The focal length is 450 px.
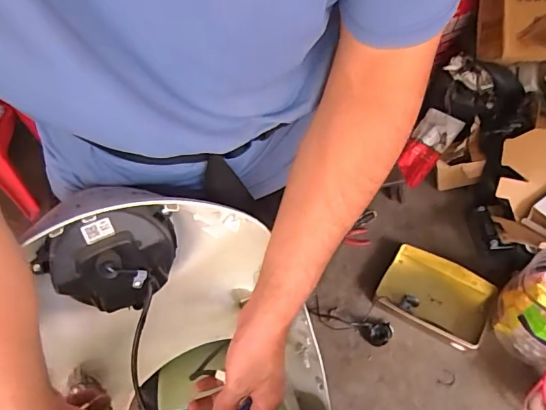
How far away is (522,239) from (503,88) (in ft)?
1.72

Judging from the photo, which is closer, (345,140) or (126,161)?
(345,140)

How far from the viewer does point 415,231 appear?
1524mm

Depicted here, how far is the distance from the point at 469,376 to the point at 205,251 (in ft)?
3.30

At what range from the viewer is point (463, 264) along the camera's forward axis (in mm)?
1427

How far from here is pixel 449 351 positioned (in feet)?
4.18

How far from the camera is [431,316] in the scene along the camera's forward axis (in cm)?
133.9

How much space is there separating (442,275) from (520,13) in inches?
32.32

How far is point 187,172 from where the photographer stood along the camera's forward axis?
0.47 metres

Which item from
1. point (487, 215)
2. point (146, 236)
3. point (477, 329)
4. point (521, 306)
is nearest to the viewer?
point (146, 236)

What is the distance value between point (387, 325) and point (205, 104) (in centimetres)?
111.9

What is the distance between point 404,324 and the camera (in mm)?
1305

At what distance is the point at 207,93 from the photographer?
13.24 inches

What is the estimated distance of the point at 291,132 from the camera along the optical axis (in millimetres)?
499

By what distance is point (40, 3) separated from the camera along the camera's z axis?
0.22 meters

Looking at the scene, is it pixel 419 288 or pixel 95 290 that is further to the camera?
pixel 419 288

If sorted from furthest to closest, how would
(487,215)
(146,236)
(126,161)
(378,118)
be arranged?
(487,215), (146,236), (126,161), (378,118)

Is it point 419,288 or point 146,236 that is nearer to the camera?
point 146,236

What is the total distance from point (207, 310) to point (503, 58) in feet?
3.90

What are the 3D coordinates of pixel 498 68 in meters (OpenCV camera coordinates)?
(0.748, -0.450, 1.524)

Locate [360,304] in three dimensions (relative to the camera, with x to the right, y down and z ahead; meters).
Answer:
(0.262, 0.300, 1.349)

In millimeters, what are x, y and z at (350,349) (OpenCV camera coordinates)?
(225, 420, 1300)

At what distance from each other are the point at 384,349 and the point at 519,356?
1.214 feet
